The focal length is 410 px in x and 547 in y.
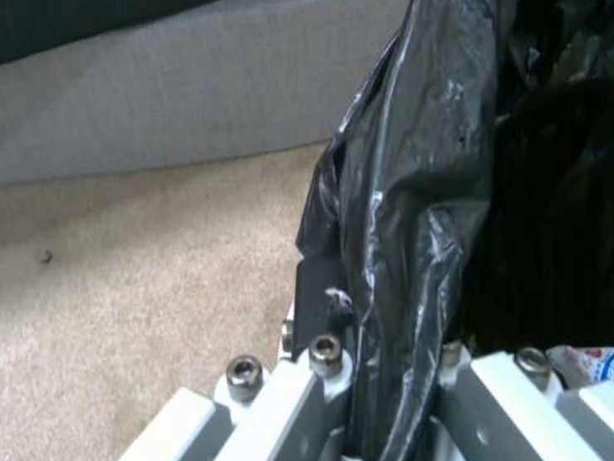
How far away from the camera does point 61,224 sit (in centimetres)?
52.8

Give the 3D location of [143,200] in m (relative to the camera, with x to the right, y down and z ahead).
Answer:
(-0.217, -0.030, 0.531)

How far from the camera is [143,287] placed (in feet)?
1.497

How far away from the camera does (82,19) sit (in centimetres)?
41.3

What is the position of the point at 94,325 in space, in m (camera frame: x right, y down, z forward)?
(-0.236, 0.079, 0.442)

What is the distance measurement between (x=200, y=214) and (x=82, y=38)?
0.627ft

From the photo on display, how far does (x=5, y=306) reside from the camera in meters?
0.473

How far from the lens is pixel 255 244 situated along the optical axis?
46.4 cm

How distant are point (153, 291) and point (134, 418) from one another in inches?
4.32

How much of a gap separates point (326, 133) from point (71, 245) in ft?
1.142

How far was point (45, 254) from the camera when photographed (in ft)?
1.661

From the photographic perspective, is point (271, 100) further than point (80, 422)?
Yes

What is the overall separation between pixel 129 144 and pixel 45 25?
0.147 m

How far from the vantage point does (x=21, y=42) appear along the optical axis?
0.411 meters

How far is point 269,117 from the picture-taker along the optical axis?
0.513 m

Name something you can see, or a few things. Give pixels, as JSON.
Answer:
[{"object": "liner", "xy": [406, 210]}]

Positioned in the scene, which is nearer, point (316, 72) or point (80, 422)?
point (80, 422)
